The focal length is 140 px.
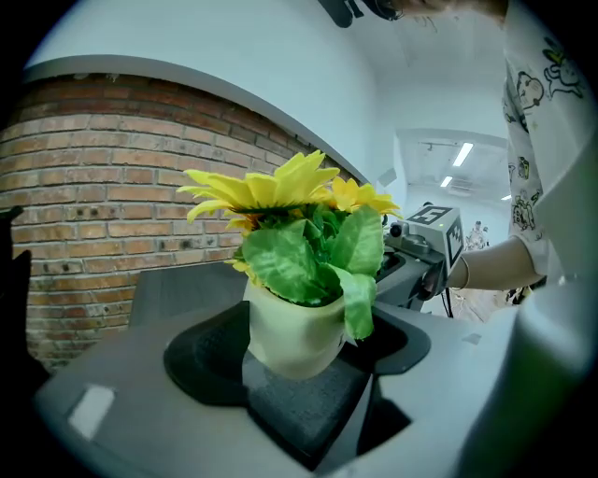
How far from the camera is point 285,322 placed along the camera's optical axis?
2.55 inches

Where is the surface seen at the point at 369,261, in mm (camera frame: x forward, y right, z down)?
(74, 38, 14)

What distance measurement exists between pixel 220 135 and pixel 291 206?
60.5 cm

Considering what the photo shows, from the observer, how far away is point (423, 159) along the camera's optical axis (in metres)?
2.800

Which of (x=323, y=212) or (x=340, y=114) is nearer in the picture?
(x=323, y=212)

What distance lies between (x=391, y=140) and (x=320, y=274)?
1.788 m

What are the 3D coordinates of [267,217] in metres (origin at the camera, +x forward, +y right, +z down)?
(0.073, -0.018, -0.011)

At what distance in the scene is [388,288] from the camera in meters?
0.099

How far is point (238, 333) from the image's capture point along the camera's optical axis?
6.1 centimetres

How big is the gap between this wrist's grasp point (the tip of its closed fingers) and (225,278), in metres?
0.441

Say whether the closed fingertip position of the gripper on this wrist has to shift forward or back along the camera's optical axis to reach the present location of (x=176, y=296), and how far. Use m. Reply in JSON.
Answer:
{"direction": "forward", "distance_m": 0.182}

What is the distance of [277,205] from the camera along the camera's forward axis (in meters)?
0.070

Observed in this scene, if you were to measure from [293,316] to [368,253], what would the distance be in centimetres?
5.2

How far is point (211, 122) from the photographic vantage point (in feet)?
1.281

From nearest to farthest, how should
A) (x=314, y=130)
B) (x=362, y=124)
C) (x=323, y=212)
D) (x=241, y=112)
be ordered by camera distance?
(x=323, y=212), (x=241, y=112), (x=314, y=130), (x=362, y=124)

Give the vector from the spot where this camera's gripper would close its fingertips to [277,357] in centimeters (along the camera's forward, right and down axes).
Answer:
(-3.9, -2.2, 2.1)

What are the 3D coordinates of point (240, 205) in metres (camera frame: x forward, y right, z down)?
(0.066, -0.030, -0.015)

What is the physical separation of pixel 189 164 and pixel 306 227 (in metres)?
0.564

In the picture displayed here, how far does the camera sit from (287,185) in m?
0.064

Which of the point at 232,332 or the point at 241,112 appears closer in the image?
the point at 232,332

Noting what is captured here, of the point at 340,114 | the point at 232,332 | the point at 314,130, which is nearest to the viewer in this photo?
the point at 232,332

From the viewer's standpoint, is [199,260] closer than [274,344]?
No

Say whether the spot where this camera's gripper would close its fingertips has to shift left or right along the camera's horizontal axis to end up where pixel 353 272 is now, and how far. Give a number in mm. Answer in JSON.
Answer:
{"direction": "right", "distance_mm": 20}

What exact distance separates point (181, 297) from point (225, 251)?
293mm

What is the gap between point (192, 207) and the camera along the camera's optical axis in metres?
0.434

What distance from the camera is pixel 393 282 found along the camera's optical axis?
0.104 m

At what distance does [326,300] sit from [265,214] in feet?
0.184
